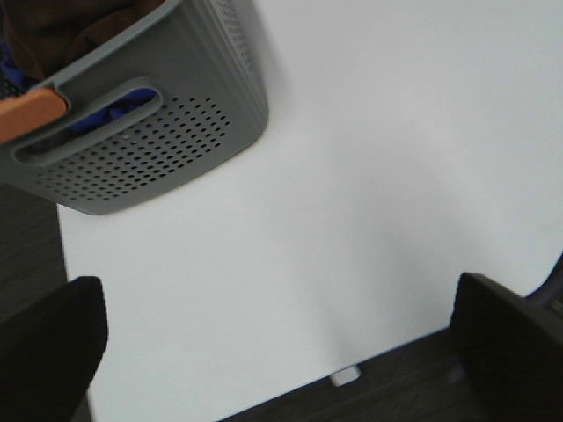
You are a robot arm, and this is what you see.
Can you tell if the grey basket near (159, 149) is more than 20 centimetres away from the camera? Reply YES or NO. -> YES.
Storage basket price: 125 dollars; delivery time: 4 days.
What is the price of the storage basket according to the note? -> The storage basket costs 125 dollars.
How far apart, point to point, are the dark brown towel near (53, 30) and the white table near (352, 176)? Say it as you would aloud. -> Thirty-one centimetres.
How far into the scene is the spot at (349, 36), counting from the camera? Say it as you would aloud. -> Forty-six centimetres.
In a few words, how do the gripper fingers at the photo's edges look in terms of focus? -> Dark and blurry
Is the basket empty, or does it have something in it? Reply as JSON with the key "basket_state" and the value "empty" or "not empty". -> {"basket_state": "not empty"}
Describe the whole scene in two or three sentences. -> A grey plastic basket with small holes in its sides sits at the upper left of a white tabletop, holding brown and blue fabric-like items. The rest of the tabletop is mostly bare. Dark gripper fingers show at the lower left and right edges, above a dark floor.
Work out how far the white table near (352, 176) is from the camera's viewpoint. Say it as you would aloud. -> Forty centimetres.
